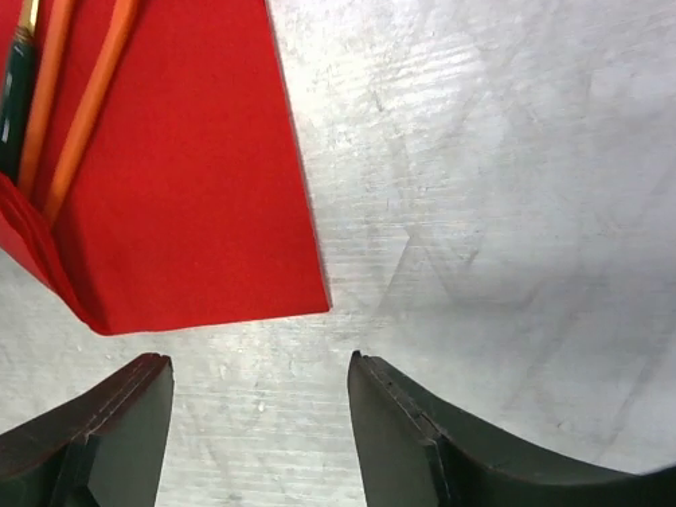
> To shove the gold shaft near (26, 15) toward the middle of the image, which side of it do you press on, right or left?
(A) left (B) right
A
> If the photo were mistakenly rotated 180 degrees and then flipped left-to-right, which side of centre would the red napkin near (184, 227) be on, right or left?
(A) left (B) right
A
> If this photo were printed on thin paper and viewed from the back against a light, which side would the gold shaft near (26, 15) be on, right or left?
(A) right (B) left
A
